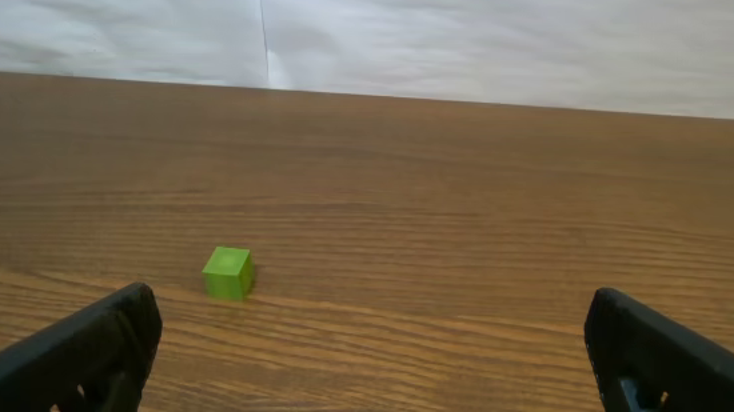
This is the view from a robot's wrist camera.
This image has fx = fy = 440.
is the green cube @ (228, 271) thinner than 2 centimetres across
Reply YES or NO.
NO
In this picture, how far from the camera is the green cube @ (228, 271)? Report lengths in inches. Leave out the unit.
12.1
